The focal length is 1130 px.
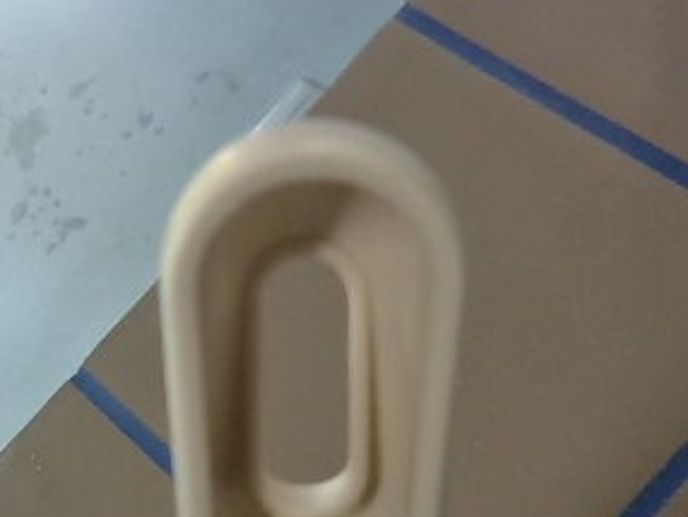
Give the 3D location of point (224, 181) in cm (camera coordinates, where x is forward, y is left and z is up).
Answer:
(11.2, 1.2, 0.8)

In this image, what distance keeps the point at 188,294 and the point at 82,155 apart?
1.515m

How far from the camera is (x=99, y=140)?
1.584 metres

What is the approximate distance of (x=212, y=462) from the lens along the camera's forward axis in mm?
125

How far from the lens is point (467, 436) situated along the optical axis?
1.549ft

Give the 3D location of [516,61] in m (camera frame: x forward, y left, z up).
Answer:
(0.540, -0.078, 0.090)

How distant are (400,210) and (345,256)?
0.010 metres

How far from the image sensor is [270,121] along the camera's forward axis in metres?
1.519

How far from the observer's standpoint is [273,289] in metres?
0.469

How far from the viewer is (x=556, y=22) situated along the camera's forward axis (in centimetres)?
54.2

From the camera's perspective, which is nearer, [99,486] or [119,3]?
[99,486]

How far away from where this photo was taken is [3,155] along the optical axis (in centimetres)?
161.9

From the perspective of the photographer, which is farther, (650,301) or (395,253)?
(650,301)

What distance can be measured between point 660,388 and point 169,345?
373 mm

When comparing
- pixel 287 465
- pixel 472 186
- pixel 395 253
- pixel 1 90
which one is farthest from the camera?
pixel 1 90

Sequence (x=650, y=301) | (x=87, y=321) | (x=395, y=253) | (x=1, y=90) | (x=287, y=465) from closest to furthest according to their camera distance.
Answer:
(x=395, y=253) < (x=287, y=465) < (x=650, y=301) < (x=87, y=321) < (x=1, y=90)

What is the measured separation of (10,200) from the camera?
1.582 m

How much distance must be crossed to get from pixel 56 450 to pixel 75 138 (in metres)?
1.139

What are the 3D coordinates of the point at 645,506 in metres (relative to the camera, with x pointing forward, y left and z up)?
(0.443, -0.117, -0.096)

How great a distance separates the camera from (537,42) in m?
0.541

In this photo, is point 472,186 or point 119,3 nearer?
point 472,186

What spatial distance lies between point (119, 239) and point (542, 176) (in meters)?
1.065

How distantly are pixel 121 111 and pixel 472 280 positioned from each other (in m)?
1.174
